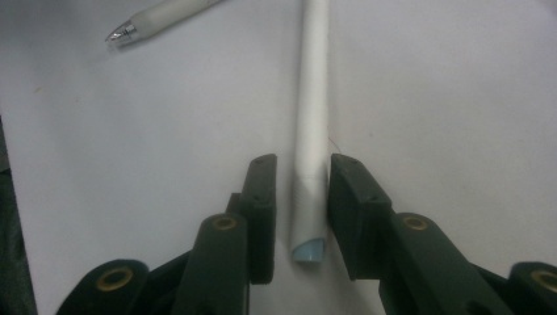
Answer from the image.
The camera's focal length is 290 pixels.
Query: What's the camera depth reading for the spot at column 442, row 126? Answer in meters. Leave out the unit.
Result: 0.122
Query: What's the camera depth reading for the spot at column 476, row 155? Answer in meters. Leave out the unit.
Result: 0.116
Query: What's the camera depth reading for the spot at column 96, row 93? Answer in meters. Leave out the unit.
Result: 0.137
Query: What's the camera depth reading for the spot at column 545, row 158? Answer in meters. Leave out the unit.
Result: 0.115
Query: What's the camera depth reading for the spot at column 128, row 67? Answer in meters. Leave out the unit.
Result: 0.142
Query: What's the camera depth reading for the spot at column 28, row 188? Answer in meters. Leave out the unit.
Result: 0.121
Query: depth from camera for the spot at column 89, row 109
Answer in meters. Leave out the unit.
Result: 0.134
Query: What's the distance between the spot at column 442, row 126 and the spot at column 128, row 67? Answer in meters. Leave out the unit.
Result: 0.150
